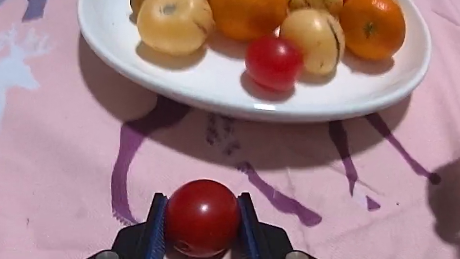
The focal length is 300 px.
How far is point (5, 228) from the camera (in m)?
0.117
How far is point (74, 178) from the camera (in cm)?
13.5
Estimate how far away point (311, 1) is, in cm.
16.9
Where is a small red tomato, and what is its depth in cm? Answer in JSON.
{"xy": [203, 218], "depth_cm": 10.1}
